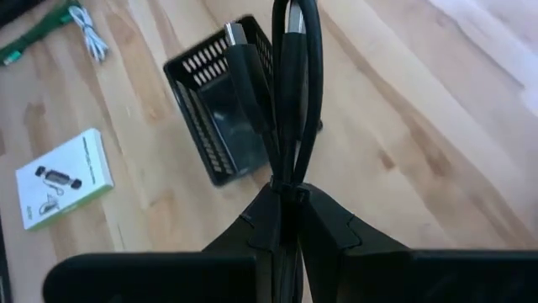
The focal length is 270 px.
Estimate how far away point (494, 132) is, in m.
0.257
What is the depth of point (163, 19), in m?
0.388
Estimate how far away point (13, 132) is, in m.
0.390
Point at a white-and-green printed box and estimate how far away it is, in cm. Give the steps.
Location: (64, 179)
Opposite edges: (20, 202), (105, 156)
Size in the image = √((105 − 20)² + (202 − 156)²) = 97 px
True size ≈ 11.8 cm
Distance = focal length × true size ÷ size in the image = 270 × 11.8 ÷ 97 = 32.8 cm
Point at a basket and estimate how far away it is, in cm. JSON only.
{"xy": [229, 143], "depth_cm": 31.0}
